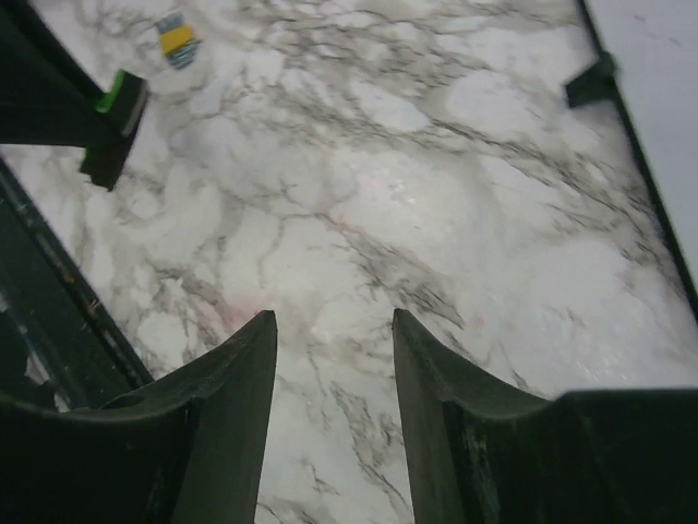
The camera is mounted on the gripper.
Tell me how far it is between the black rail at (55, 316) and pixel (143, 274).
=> The direct distance between the black rail at (55, 316) and pixel (143, 274) works out to 11.3 cm.
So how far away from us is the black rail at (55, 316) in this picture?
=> The estimated depth of the black rail at (55, 316) from the camera is 40.8 cm.
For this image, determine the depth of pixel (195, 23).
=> From where the picture was taken, pixel (195, 23) is about 40.5 cm away.
